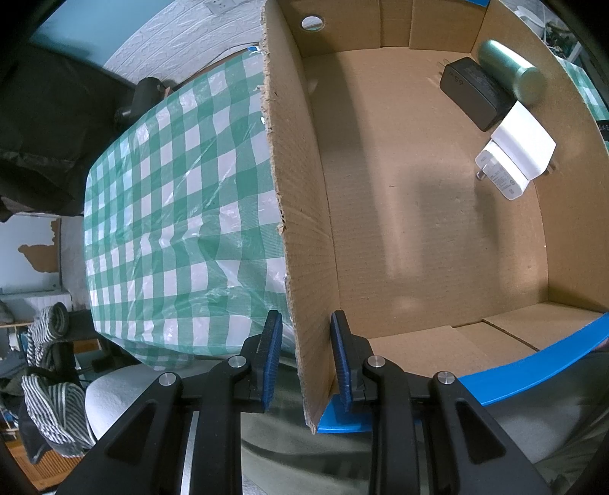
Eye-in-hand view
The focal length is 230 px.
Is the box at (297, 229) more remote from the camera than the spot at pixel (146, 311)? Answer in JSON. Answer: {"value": false}
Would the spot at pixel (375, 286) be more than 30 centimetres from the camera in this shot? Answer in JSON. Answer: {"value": false}
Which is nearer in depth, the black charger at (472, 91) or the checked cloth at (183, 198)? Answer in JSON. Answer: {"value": "black charger"}
